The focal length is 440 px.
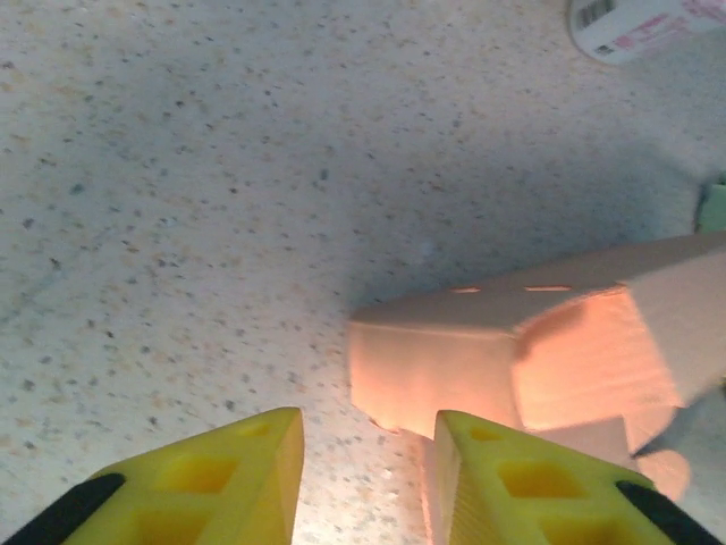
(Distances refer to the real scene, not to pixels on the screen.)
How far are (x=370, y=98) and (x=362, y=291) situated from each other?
9.3 centimetres

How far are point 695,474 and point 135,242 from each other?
0.411 meters

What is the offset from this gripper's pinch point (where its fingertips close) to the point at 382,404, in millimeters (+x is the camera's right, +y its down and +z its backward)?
(7, 18, -82)

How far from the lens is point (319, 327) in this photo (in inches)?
7.63

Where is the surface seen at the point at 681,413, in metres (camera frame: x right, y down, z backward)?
(0.238, 0.106, -0.327)

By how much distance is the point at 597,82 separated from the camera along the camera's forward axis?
0.296m

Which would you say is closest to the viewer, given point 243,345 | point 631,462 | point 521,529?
point 521,529

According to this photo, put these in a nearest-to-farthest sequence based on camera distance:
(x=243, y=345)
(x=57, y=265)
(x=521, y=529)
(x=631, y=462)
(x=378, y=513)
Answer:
(x=521, y=529) → (x=57, y=265) → (x=243, y=345) → (x=378, y=513) → (x=631, y=462)

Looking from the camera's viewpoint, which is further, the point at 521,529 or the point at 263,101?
the point at 263,101

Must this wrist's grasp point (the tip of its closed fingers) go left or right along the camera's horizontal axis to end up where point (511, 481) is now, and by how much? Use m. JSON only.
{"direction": "right", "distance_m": 0.023}

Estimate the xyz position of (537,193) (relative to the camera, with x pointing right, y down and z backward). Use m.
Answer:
(0.104, -0.047, -0.263)

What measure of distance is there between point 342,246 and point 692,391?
137 mm

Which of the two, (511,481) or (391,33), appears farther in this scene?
(391,33)

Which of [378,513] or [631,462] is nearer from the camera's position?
[378,513]

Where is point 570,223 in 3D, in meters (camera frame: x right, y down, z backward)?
(0.130, -0.031, -0.276)

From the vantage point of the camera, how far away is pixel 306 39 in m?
0.197

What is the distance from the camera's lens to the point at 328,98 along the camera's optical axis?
20.1cm

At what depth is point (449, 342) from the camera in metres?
0.134

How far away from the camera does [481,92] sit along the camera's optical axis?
0.246m

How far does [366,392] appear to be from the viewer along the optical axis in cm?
18.6

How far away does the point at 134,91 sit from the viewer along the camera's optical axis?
0.536 feet

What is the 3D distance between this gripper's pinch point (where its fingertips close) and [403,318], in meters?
0.074

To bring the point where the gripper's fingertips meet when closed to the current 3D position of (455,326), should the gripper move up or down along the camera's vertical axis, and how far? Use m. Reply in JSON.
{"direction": "up", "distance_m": 0.018}

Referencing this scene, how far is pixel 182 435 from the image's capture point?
0.166 meters

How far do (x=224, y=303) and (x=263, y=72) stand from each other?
0.099m

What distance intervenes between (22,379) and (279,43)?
0.162 metres

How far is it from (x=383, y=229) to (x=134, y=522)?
169 mm
